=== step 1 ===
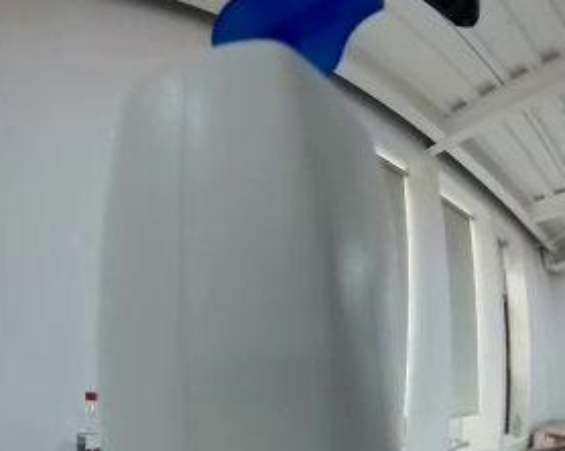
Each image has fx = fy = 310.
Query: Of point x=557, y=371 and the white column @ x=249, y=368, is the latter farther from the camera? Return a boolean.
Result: False
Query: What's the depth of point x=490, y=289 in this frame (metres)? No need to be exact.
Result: About 2.4 meters.
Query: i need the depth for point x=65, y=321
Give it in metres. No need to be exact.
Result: I'd estimate 0.8 meters.
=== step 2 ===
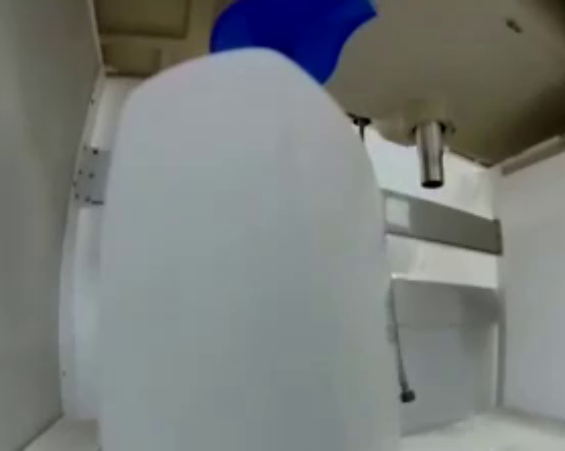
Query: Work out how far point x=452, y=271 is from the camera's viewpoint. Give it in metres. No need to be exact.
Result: Point x=452, y=271 sits about 0.6 meters away.
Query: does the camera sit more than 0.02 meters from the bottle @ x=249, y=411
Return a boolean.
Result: True
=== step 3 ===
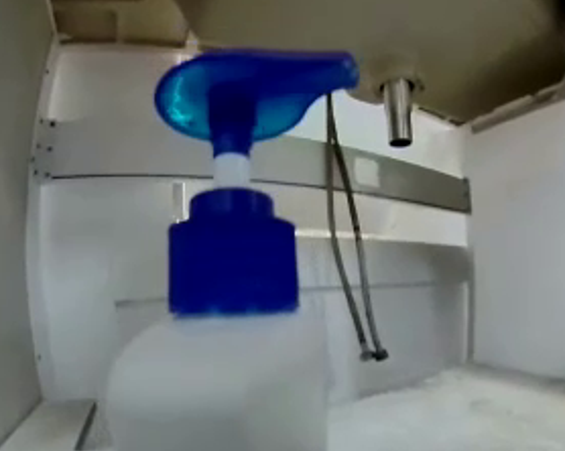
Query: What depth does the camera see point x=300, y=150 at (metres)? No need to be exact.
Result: About 0.5 meters.
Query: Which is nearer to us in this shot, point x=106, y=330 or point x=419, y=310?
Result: It looks like point x=106, y=330 is nearer.
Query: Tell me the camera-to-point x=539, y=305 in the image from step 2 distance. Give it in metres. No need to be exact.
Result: I'd say 0.3 meters.
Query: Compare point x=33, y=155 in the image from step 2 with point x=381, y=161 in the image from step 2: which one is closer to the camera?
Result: Point x=33, y=155 in the image from step 2 is nearer.
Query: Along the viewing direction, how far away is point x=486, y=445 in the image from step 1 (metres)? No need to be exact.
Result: Point x=486, y=445 in the image from step 1 sits about 1.8 meters away.
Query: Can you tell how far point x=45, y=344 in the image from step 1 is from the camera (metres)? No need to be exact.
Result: Point x=45, y=344 in the image from step 1 sits about 0.7 meters away.
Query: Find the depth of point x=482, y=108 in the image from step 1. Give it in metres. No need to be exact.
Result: 1.9 meters or so.
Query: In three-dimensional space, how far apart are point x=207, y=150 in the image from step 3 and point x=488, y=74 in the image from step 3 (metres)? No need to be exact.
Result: Straight line: 0.4 meters.
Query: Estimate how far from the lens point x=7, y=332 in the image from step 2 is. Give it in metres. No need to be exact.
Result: It's 0.2 meters away.
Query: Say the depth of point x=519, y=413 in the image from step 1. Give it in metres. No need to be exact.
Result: Estimated at 2.2 meters.
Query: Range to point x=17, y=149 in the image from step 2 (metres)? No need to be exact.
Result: Somewhere near 0.2 meters.
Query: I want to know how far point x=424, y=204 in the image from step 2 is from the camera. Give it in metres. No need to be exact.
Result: Its depth is about 0.6 meters.
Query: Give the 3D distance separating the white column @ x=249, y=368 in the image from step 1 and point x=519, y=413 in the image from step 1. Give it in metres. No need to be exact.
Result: They're about 3.6 meters apart.
